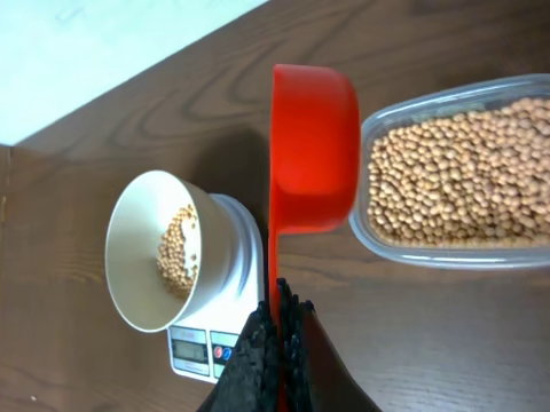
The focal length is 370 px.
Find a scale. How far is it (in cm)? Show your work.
Pixel: (204, 333)
Edge pixels: (194, 378), (248, 212)
Size in pixels = sqrt((248 - 194)^2 + (378 - 212)^2) = 175 px
Physical size: about 21.7 cm
Distance = focal length * physical size / size in pixels = 370 * 21.7 / 175 = 45.9 cm
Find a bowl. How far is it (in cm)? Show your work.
Pixel: (487, 95)
Edge pixels: (482, 82), (490, 268)
Size in pixels = sqrt((490 - 482)^2 + (268 - 82)^2) = 186 px
Physical size: about 12.0 cm
Distance = focal length * physical size / size in pixels = 370 * 12.0 / 186 = 23.9 cm
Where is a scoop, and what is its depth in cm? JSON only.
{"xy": [314, 116], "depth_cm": 10.7}
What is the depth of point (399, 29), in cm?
35.8
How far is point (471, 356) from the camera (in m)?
0.291
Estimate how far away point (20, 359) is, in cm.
79.7
